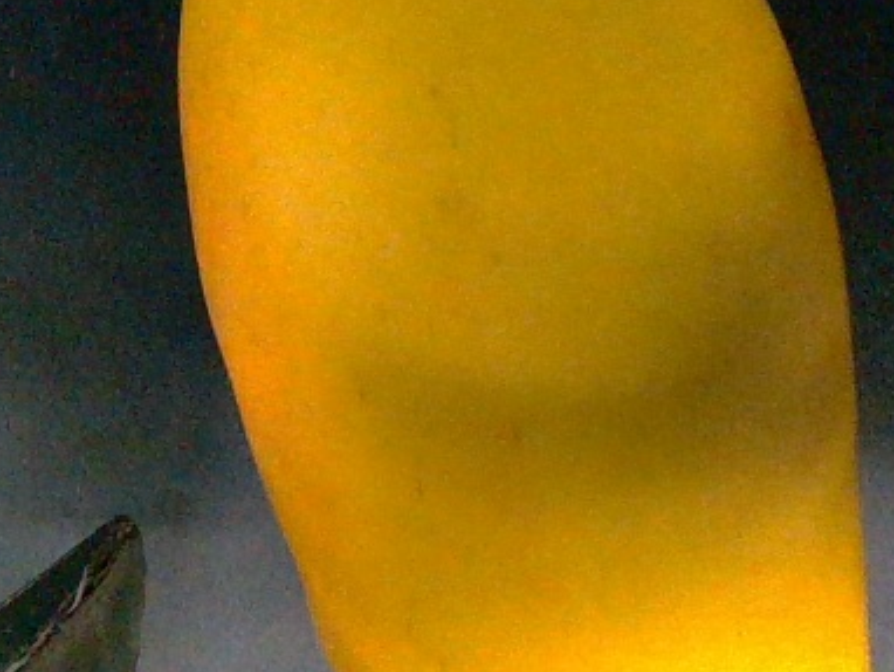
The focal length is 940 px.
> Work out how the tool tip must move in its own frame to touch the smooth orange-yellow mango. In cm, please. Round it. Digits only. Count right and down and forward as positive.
0, -4, -2
